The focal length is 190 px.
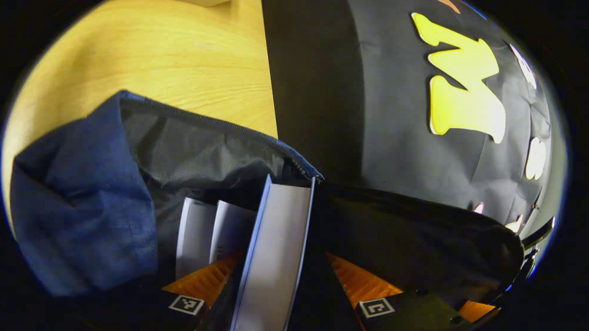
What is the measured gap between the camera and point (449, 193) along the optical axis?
0.326 meters

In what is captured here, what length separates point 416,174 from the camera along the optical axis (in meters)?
0.329

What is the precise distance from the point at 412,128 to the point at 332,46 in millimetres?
249

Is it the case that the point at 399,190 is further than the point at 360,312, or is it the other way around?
the point at 399,190

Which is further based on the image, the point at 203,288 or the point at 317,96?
the point at 317,96

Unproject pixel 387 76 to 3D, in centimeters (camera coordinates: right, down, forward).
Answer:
(19.1, -21.4, 31.4)

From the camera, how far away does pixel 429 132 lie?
313 millimetres

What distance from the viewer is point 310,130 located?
1.198 ft

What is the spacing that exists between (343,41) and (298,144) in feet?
0.903

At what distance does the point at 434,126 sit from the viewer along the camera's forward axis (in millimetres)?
309

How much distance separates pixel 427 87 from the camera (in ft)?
0.970

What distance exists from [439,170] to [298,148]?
317 millimetres

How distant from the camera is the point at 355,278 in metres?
0.088

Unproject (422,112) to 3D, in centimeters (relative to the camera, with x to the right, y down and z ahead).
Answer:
(26.4, -13.1, 30.9)

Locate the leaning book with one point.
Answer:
[271,270]

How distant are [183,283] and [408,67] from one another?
19.78 inches

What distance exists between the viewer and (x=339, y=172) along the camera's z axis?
0.360 m
